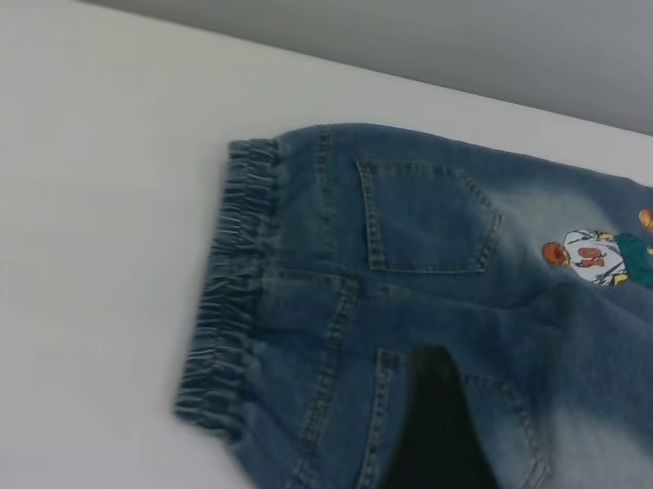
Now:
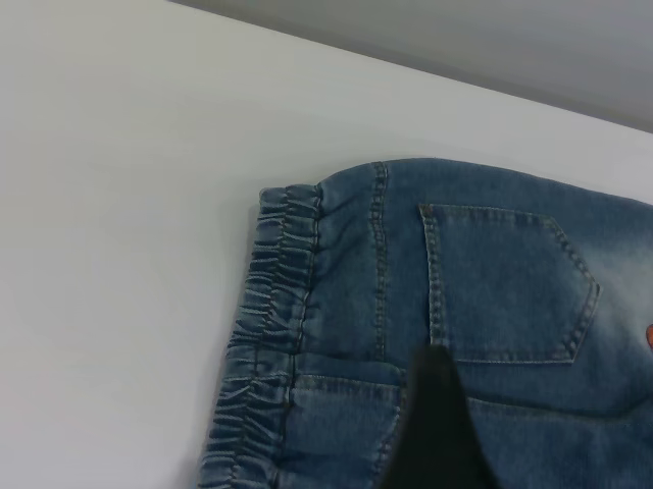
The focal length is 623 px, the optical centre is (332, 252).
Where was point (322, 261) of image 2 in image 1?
[280, 195]
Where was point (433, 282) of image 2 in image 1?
[369, 213]
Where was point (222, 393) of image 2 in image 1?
[206, 287]
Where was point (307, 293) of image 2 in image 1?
[269, 218]
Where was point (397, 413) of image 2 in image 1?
[343, 295]
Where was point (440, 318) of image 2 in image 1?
[376, 239]
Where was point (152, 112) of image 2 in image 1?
[137, 93]
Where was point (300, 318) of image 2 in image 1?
[264, 235]
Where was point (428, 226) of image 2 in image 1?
[363, 173]
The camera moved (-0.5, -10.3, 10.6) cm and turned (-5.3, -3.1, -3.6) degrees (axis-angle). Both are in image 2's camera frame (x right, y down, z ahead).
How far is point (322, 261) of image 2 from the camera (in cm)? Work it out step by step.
Same point in image 1: (280, 195)
Lens distortion: small
With the camera's turn undone = (280, 195) rotated by (5.3, 3.1, 3.6) degrees = (319, 134)
Disparity in y = 134 - 261 = -127 px
Pixels from centre = 134 - 252 = -118 px
Depth = (focal length * move down - pixels from centre * move ahead) / disparity = (623 * (-10.3) - (-118) * 10.6) / (-127) = (-6416.9 - (-1250.8)) / (-127) = -5166.1 / (-127) = 40.7 cm
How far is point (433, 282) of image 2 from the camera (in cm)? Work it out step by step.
Same point in image 1: (369, 213)
Lens distortion: small
With the camera's turn undone = (369, 213) rotated by (5.3, 3.1, 3.6) degrees = (408, 158)
Disparity in y = 158 - 282 = -124 px
Pixels from centre = 158 - 252 = -94 px
Depth = (focal length * move down - pixels from centre * move ahead) / disparity = (623 * (-10.3) - (-94) * 10.6) / (-124) = (-6416.9 - (-996.4)) / (-124) = -5420.5 / (-124) = 43.7 cm
